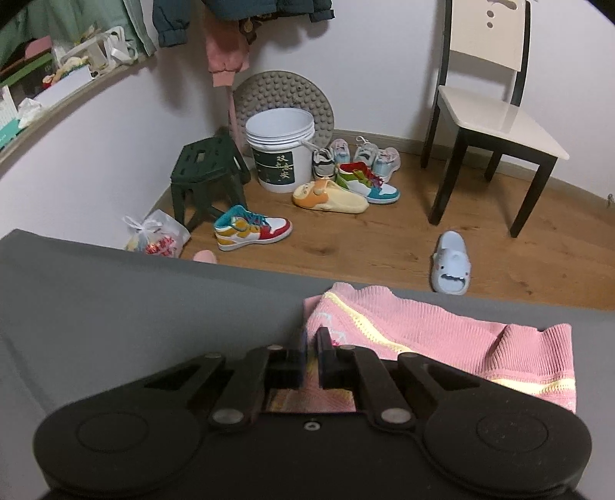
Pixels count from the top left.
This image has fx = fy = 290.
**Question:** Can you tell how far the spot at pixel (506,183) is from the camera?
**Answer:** About 109 centimeters

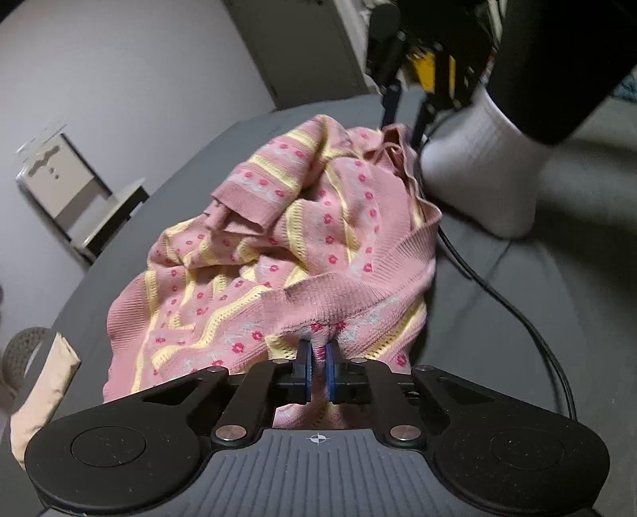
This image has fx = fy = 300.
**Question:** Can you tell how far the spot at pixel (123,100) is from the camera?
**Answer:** About 128 centimeters

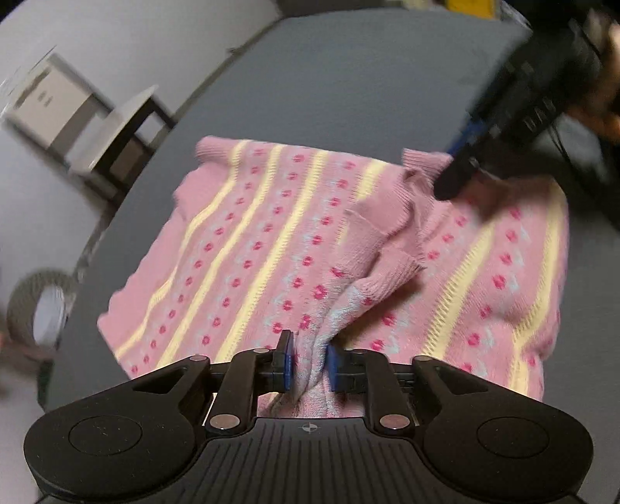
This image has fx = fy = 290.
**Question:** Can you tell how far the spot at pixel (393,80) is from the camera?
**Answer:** About 35 centimeters

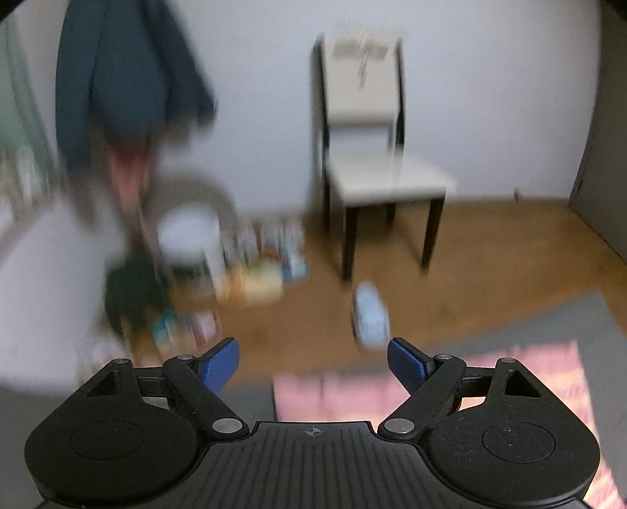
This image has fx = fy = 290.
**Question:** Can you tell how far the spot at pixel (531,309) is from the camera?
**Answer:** About 98 centimeters

